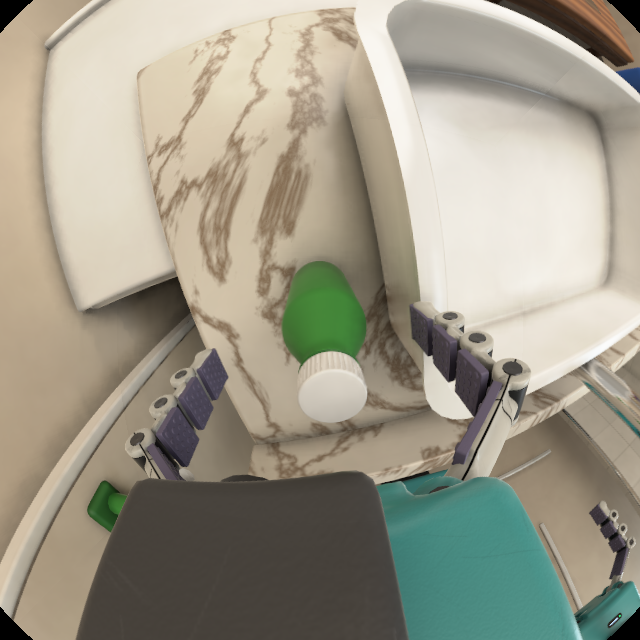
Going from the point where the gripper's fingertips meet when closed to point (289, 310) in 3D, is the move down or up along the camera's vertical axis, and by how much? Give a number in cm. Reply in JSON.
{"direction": "up", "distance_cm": 2.0}

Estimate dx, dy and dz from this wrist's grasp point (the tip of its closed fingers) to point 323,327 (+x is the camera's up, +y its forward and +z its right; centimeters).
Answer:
(0.9, -0.6, 0.6)

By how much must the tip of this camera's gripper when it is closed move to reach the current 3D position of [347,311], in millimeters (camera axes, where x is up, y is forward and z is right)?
(19, 8, 21)

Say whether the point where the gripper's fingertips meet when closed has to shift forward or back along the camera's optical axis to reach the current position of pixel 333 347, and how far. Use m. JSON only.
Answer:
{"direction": "back", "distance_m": 0.019}

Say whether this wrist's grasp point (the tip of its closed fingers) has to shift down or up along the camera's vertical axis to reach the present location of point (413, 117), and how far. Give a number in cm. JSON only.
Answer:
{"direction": "up", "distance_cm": 12.5}

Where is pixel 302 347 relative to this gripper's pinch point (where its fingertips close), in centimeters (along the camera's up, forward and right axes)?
(-0.2, -0.6, -0.6)

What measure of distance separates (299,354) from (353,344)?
0.031m

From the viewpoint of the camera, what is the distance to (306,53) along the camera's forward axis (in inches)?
6.73

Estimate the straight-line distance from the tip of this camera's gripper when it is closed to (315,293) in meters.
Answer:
0.034

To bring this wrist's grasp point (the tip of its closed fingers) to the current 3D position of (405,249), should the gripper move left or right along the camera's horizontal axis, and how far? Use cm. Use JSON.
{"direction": "right", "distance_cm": 6.6}

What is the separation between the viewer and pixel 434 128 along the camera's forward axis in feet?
0.651

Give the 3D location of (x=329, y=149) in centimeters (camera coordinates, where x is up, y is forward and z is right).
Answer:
(17.0, 22.0, 0.9)

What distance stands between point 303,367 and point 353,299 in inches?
2.72

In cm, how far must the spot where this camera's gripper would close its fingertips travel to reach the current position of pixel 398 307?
12.0

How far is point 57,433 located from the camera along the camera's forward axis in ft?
0.653

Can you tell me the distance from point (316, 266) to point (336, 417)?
0.153 meters

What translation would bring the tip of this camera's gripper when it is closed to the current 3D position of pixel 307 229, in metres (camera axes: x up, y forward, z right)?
(0.106, 0.104, -0.009)

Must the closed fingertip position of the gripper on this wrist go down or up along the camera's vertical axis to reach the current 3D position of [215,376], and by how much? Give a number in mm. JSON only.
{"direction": "down", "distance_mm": 19}

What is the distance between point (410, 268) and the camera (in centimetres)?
17.6

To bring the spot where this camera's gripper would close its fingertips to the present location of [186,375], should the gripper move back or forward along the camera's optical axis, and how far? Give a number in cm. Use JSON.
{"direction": "back", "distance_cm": 2.8}
